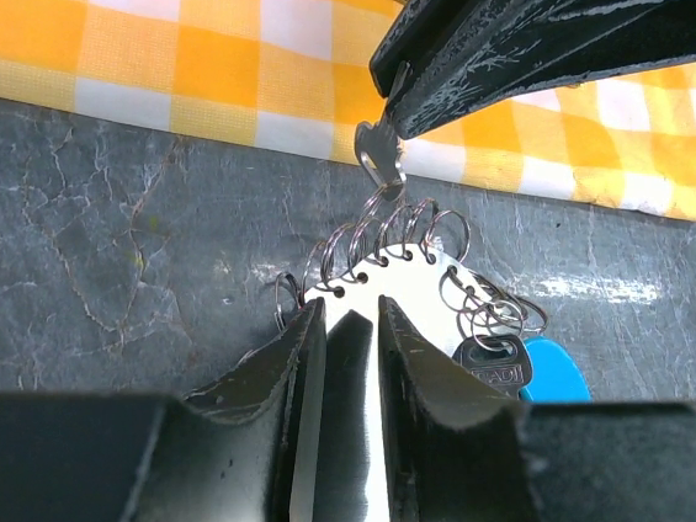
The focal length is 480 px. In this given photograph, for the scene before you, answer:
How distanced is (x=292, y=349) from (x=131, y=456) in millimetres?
69

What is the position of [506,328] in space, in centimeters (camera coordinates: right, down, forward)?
(5.7, 2.4, 17.4)

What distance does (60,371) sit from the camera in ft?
0.432

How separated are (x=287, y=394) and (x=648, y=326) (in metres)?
0.187

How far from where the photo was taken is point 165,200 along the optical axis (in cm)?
14.9

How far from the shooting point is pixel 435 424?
6.2cm

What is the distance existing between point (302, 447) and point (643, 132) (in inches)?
8.24

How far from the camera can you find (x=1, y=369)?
0.127m

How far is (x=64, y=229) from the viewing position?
138 millimetres

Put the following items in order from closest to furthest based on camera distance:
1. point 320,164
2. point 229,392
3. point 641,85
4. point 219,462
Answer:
point 219,462
point 229,392
point 320,164
point 641,85

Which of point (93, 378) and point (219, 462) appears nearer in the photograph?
point (219, 462)

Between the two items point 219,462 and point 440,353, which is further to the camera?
point 440,353

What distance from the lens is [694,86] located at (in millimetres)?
231

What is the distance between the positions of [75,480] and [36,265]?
12.5 centimetres

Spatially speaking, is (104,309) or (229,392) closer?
(229,392)

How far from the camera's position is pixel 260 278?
0.508 feet

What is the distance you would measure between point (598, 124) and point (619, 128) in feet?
0.040

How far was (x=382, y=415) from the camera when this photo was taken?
0.475 feet

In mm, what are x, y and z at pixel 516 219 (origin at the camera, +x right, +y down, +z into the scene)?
(68, -17, 194)

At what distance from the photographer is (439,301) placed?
169 millimetres

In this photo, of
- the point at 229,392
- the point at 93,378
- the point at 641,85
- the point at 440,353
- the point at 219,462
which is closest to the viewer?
the point at 219,462

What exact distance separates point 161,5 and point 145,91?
1.25 inches

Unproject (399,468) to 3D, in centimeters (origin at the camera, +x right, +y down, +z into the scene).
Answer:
(1.2, 4.6, 10.9)
